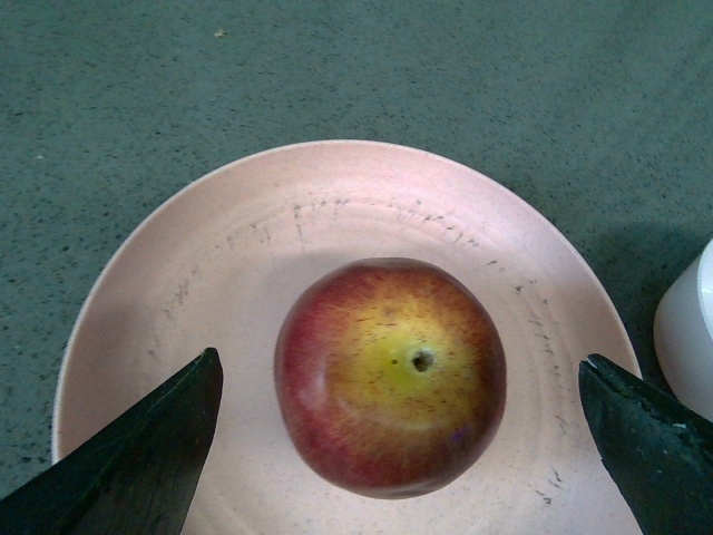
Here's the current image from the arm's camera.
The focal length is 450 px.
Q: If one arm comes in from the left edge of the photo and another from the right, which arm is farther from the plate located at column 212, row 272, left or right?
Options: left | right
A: right
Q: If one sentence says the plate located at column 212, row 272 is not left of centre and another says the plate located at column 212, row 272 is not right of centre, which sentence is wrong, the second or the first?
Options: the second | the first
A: the first
